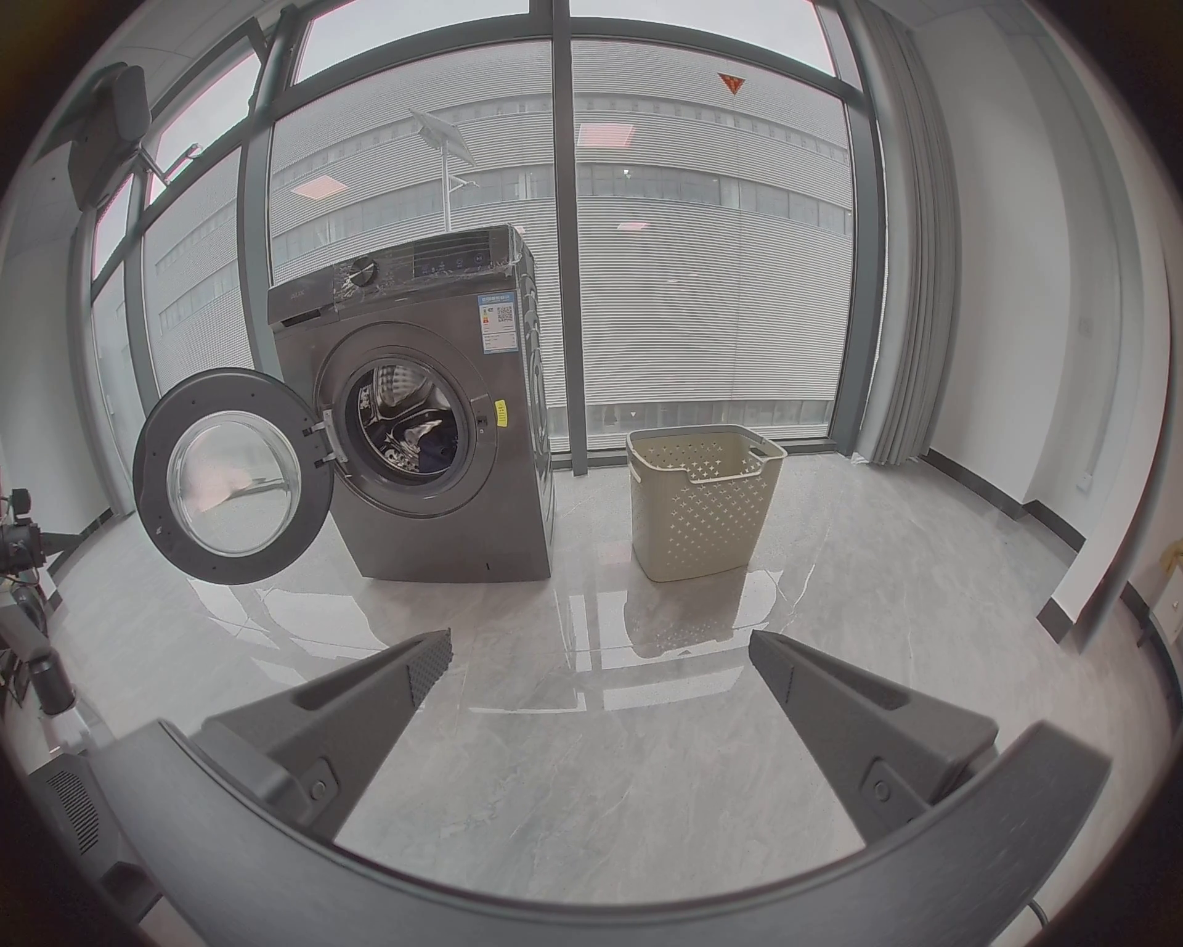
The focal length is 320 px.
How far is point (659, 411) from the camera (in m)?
1.498
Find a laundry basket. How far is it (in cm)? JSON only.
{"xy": [704, 484], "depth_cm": 69.2}
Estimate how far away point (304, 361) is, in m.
0.534
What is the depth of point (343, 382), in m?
0.573
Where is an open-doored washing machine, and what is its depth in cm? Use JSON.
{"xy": [371, 363], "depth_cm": 55.9}
